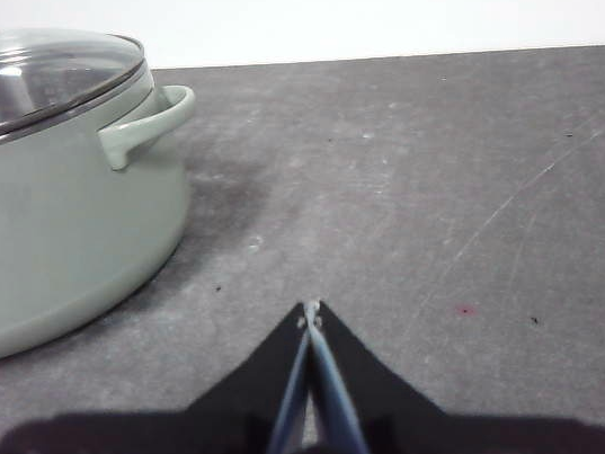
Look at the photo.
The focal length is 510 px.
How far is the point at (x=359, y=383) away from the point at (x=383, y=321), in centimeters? 21.5
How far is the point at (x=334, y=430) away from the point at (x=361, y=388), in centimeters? 1.4
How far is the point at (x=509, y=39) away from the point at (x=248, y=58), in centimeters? 37.8
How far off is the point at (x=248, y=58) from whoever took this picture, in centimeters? 78.4
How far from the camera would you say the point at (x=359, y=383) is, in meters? 0.088
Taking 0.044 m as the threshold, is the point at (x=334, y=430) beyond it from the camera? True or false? True.
